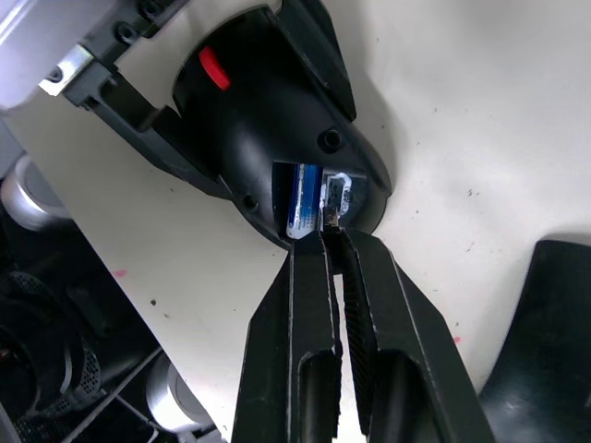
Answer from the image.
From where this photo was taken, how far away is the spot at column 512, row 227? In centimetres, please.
The spot at column 512, row 227 is at a depth of 14.8 centimeters.
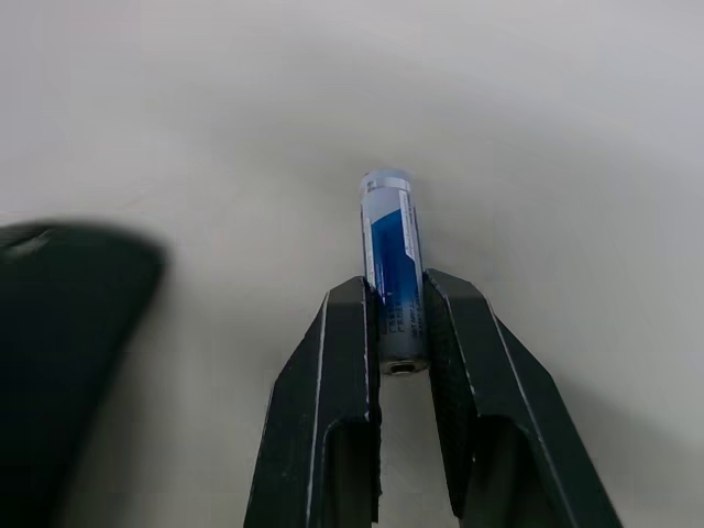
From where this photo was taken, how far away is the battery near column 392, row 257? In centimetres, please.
The battery near column 392, row 257 is at a depth of 9.4 centimeters.
